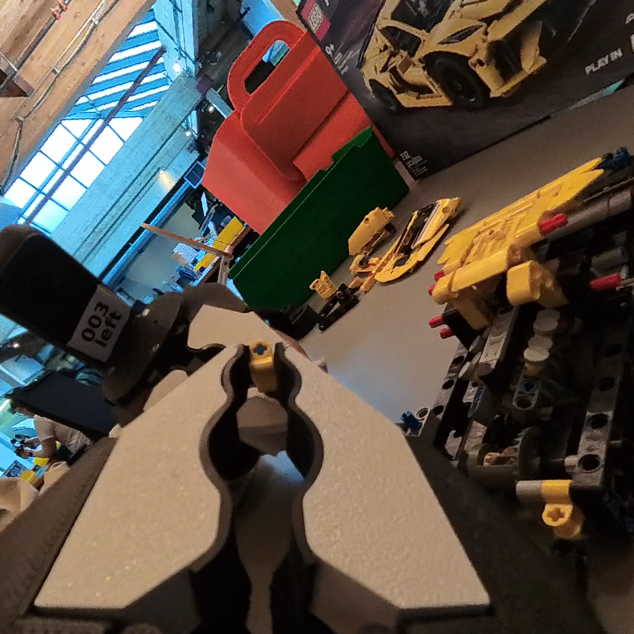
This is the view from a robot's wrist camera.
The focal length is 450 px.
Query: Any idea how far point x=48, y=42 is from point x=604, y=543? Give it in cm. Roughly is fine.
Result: About 589cm
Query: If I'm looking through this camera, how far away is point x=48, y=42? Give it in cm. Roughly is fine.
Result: About 466cm
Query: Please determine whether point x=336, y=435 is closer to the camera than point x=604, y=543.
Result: Yes
